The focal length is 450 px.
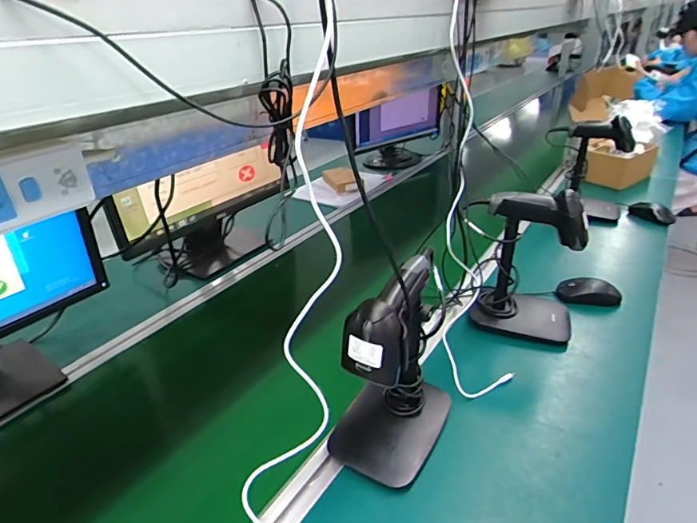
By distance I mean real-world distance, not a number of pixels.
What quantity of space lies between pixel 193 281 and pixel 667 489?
1.68 metres

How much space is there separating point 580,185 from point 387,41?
0.85m

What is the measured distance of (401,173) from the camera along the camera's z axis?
163.0 cm

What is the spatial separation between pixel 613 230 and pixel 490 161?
1.539ft

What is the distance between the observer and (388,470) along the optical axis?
21.59 inches

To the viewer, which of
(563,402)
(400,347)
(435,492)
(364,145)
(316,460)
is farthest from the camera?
(364,145)

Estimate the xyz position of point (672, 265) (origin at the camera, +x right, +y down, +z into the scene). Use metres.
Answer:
(1.619, 0.018, 2.261)

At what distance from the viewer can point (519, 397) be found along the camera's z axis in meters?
0.66

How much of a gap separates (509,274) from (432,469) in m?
0.38

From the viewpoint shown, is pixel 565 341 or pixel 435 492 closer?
pixel 435 492

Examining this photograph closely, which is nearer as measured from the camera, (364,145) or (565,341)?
(565,341)

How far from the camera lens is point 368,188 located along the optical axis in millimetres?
1595

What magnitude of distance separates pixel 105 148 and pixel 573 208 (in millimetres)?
621

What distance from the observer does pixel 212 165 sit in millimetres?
1026

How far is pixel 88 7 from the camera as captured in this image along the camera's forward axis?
0.24m

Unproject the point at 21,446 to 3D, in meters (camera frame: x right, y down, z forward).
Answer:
(-0.592, 0.335, 0.821)

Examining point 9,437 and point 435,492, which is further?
point 9,437

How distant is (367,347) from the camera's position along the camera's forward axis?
1.529 feet

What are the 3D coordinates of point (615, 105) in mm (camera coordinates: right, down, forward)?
(1043, -608, 1770)

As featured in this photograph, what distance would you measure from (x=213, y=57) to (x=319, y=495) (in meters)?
0.48

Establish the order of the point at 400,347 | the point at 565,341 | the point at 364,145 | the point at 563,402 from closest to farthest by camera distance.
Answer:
the point at 400,347 < the point at 563,402 < the point at 565,341 < the point at 364,145

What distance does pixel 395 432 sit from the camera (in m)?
0.59

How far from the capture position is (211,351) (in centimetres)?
104.9
